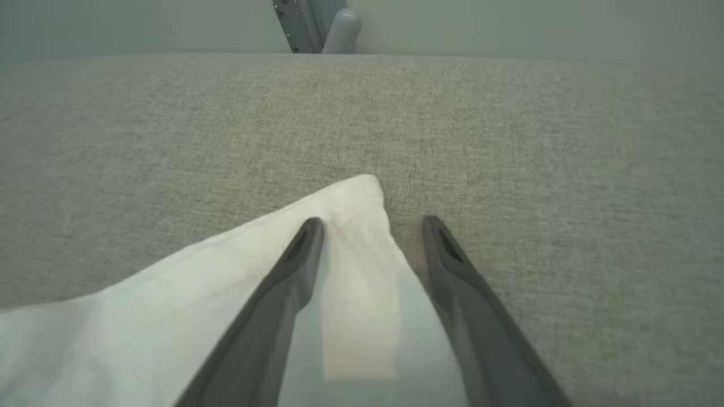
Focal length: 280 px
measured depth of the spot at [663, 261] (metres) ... 0.098
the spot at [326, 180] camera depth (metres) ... 0.116
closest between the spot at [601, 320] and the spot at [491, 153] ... spot at [601, 320]
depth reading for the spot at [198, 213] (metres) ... 0.115
